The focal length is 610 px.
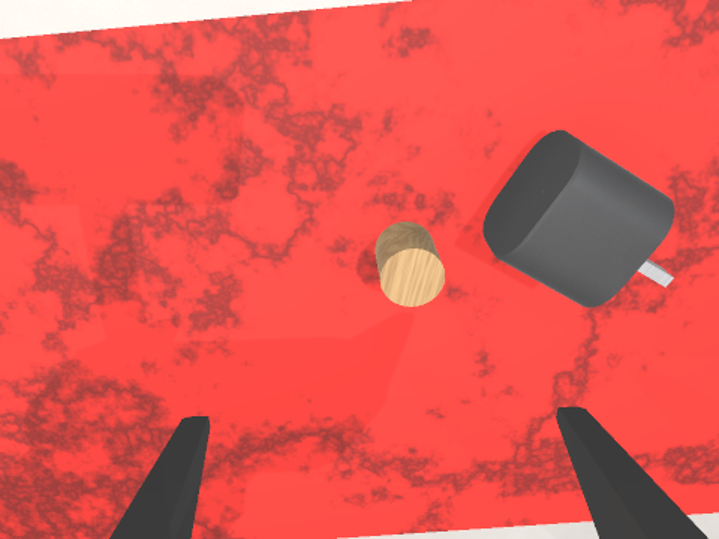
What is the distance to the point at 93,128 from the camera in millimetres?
202

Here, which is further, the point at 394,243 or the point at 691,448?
the point at 691,448

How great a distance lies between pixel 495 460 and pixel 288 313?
11.8 centimetres

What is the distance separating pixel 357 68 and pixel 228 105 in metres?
0.045

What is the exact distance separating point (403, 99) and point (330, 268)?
2.65 inches

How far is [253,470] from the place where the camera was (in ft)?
0.890

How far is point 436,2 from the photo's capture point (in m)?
0.191

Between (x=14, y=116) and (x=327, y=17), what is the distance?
0.360 ft

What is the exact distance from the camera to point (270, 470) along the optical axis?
0.272 meters

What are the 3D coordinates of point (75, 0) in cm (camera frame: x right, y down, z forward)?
(-8.9, -8.4, 18.6)

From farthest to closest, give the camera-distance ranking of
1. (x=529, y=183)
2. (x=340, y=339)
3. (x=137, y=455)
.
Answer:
(x=137, y=455) → (x=340, y=339) → (x=529, y=183)

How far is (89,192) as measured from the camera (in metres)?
0.212

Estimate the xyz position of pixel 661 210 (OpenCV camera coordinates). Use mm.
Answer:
(91, -18, 186)

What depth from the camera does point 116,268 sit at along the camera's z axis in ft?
0.739

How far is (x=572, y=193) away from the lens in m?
0.179

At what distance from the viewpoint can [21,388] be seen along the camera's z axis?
0.247 m
